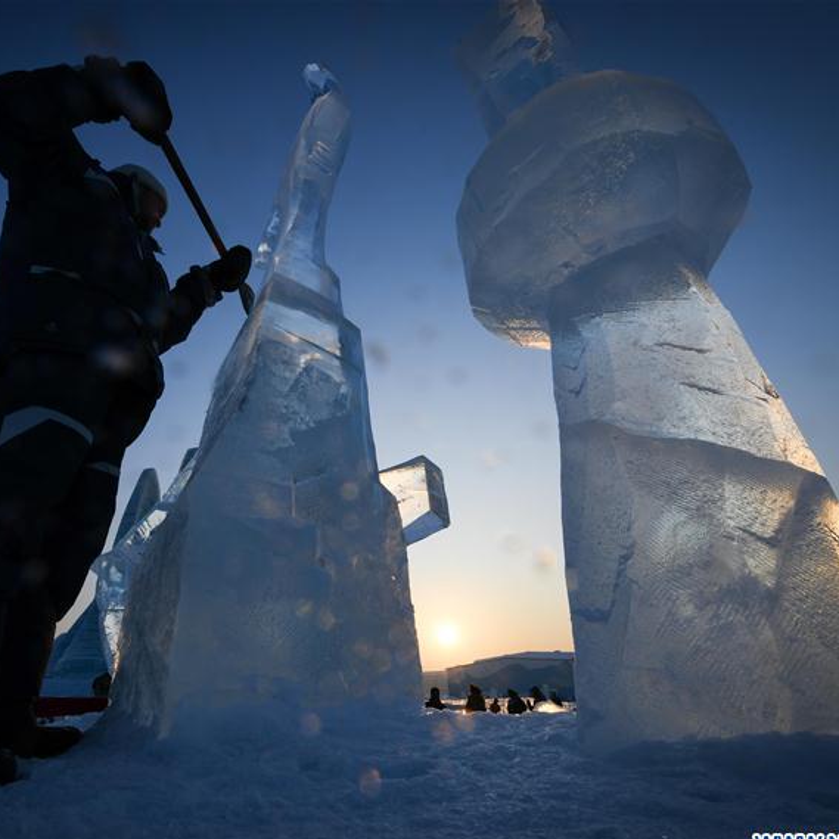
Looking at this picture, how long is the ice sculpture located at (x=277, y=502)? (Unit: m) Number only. 1.88
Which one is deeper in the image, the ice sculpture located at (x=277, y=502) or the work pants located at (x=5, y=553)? ice sculpture
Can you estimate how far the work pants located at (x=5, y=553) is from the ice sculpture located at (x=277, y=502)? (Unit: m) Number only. 0.83
